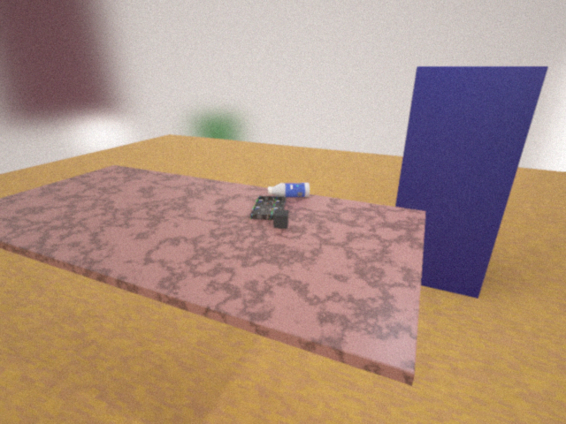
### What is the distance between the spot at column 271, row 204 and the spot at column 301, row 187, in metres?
0.133

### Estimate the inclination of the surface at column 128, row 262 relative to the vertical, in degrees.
90

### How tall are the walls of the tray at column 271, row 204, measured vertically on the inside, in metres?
0.016

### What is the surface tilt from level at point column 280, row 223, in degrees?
90

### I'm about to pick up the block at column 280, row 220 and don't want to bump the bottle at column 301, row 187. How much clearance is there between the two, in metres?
0.196

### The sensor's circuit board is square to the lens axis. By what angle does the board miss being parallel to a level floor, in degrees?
66

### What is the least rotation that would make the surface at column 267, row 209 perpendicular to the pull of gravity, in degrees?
5

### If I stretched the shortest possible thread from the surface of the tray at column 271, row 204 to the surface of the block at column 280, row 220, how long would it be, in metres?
0.016

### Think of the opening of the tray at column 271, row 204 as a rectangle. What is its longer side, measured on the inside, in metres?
0.162

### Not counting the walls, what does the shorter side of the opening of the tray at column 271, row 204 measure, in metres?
0.096

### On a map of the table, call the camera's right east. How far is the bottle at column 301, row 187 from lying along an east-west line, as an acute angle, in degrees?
5

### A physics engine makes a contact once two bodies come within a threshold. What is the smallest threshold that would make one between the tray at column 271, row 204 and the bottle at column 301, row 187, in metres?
0.014

